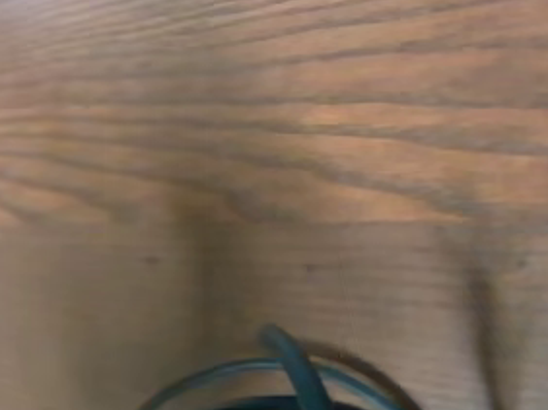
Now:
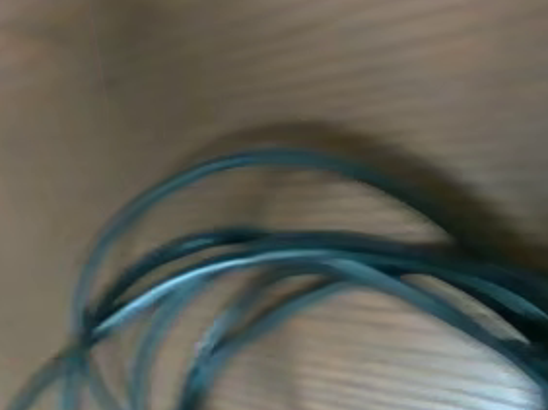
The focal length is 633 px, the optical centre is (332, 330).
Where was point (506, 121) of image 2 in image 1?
[468, 389]
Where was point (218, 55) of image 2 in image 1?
[254, 273]
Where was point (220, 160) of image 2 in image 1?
[242, 355]
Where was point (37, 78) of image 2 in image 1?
[97, 243]
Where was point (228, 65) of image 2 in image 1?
[260, 283]
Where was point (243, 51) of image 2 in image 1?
[275, 276]
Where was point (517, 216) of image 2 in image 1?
out of view
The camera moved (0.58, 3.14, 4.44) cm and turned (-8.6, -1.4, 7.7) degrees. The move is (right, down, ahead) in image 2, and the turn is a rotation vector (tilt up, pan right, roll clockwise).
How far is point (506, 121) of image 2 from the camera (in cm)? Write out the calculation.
Match in image 1: (468, 389)
Lens distortion: small
Without the rotation = (468, 389) rotated by (8.6, 1.4, -7.7) degrees = (485, 274)
Disparity in y = 274 - 121 = 153 px
Pixels from centre = 274 - 330 = -56 px
Depth = (focal length * move down - pixels from centre * move ahead) / disparity = (633 * 3.14 - (-56) * 4.44) / 153 = (1987.62 - (-248.64)) / 153 = 2236.26 / 153 = 14.6 cm
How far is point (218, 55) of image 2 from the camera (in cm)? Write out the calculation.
Match in image 1: (254, 273)
Lens distortion: small
Without the rotation = (254, 273) rotated by (8.6, 1.4, -7.7) degrees = (254, 186)
Disparity in y = 186 - 55 = 131 px
Pixels from centre = 186 - 330 = -144 px
Depth = (focal length * move down - pixels from centre * move ahead) / disparity = (633 * 3.14 - (-144) * 4.44) / 131 = (1987.62 - (-639.36)) / 131 = 2626.98 / 131 = 20.1 cm
